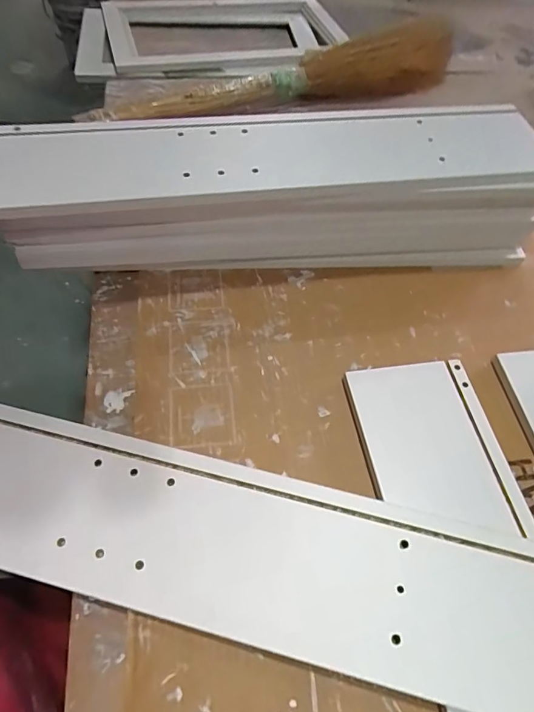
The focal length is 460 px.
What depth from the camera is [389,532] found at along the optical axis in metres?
0.352

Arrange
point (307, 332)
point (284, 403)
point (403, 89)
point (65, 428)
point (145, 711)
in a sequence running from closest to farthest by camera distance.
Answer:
point (145, 711) < point (65, 428) < point (284, 403) < point (307, 332) < point (403, 89)

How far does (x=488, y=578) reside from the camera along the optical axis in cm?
33.4

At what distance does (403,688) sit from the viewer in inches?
11.78

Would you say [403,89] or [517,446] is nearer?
[517,446]

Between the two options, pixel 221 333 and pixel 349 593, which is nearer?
pixel 349 593

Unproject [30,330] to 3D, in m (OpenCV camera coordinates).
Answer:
(-0.706, -0.077, 1.357)

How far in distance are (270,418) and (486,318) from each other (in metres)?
0.273

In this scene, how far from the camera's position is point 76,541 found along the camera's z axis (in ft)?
1.136

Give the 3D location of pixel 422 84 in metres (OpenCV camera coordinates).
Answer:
(0.255, -0.445, 0.746)

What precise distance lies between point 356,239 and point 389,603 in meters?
0.347

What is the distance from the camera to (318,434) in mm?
419

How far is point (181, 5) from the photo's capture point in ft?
2.642

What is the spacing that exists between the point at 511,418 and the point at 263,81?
21.89 inches

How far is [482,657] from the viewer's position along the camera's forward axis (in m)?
0.306

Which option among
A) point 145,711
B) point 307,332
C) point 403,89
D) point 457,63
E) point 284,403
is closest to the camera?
point 145,711

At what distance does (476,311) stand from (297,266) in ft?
0.680

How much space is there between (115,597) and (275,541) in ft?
0.398

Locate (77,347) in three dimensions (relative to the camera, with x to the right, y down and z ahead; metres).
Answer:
(-0.558, -0.024, 1.346)

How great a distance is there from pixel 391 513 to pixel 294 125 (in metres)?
0.383

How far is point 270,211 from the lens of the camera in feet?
1.467

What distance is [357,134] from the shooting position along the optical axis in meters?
0.496

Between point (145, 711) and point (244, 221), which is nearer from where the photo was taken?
point (145, 711)
